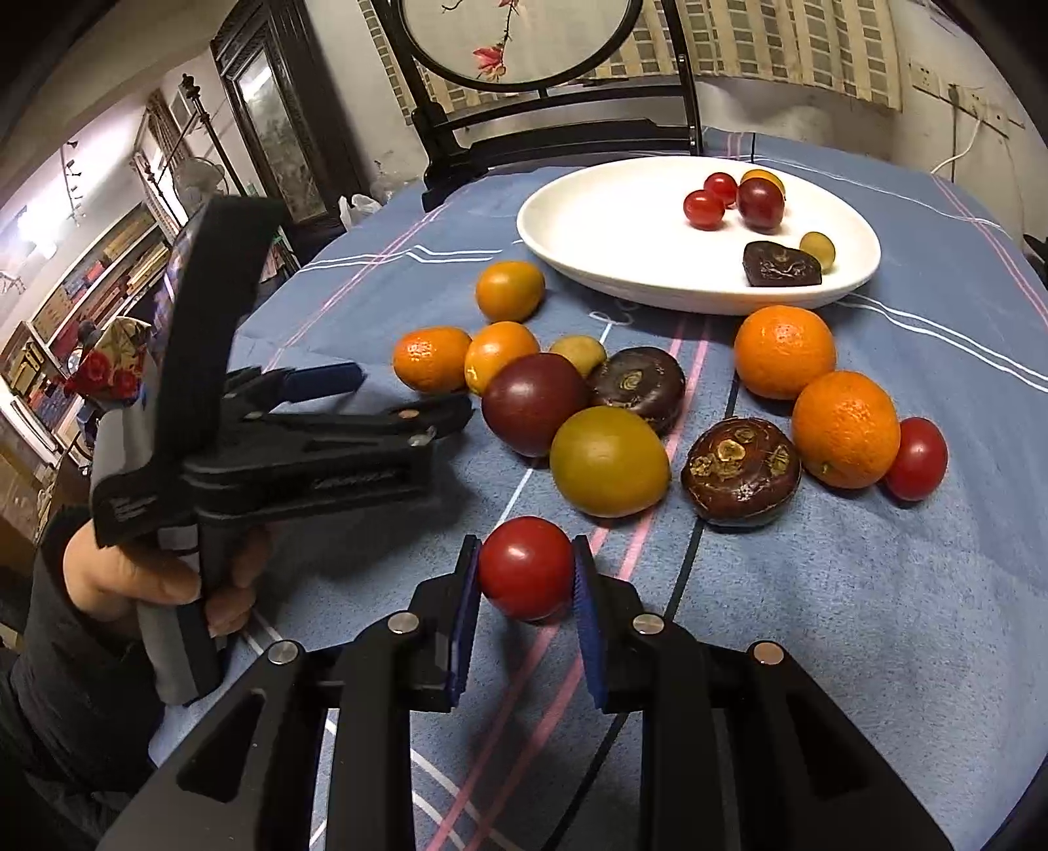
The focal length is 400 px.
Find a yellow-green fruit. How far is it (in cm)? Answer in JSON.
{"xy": [609, 465], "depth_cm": 12.2}
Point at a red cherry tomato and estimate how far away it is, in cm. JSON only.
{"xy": [525, 568], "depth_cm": 10.3}
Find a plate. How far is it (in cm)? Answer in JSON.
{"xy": [609, 226], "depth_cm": 27.0}
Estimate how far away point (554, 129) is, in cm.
37.3
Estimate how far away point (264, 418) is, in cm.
11.9
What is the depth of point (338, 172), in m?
1.162
